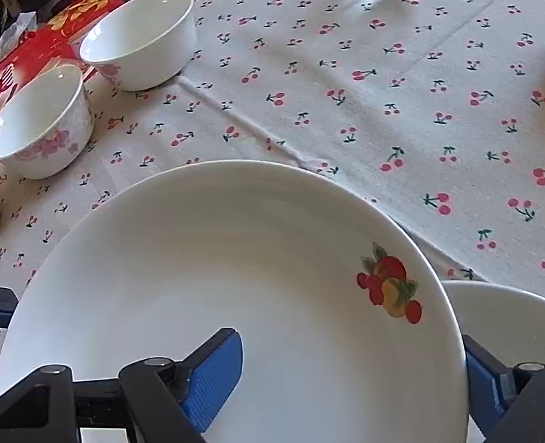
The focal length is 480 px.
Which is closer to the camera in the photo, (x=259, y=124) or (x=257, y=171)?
(x=257, y=171)

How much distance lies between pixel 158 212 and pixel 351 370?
0.086m

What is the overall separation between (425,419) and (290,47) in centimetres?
32.6

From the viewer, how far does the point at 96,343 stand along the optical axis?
16.7cm

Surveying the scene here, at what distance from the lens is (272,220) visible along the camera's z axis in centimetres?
16.0

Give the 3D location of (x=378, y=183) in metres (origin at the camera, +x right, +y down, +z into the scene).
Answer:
(0.061, -0.023, 0.276)

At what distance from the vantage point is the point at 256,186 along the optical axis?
16.0 centimetres

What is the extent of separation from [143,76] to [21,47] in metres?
0.450

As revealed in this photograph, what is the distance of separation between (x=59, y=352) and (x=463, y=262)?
19.2 centimetres

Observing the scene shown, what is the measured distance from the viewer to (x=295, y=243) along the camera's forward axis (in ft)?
0.516

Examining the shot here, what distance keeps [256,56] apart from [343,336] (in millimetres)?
297

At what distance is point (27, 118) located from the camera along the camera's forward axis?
0.401m

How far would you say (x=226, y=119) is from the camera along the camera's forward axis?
1.148ft

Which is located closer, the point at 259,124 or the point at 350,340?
the point at 350,340

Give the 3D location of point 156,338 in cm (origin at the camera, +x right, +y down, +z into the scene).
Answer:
(-4.3, 4.2, 16.9)

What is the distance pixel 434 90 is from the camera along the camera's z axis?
30.4cm

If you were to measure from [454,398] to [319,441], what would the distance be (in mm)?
48

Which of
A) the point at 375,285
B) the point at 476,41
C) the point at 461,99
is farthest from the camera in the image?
the point at 476,41

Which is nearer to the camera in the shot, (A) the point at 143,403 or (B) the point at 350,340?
(A) the point at 143,403

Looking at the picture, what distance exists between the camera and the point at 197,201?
0.167m

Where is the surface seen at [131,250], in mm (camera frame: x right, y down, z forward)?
(-52, 10, 173)

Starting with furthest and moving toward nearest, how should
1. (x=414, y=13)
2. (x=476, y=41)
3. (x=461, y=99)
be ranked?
(x=414, y=13), (x=476, y=41), (x=461, y=99)

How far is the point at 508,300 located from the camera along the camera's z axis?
172 millimetres
